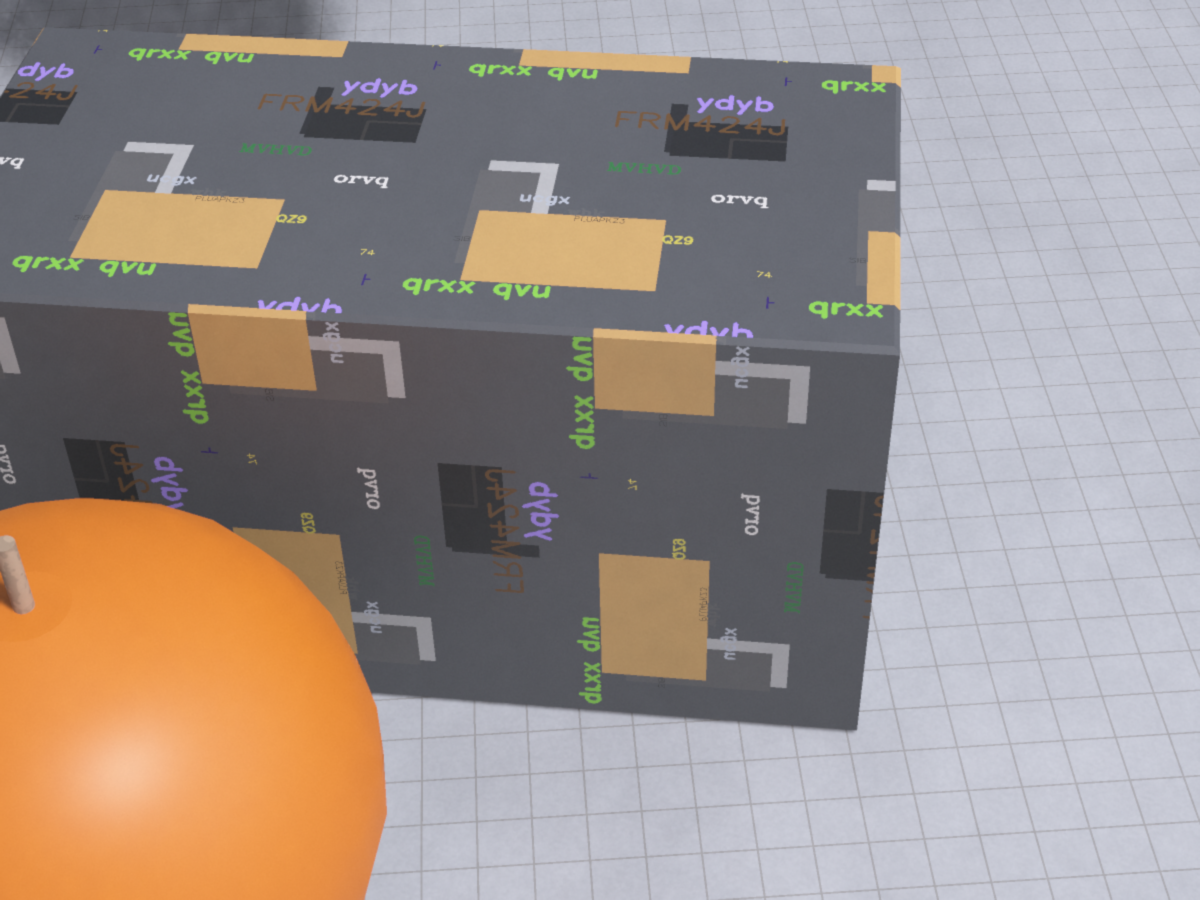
distant one of the point at (158, 613), the point at (52, 233) = point at (52, 233)
closer to camera (the point at (98, 833) vs the box @ (477, 347)) = point at (98, 833)
the point at (683, 271) distance from lens (inches) = 10.0
camera depth of the point at (160, 406) (inches) = 10.3
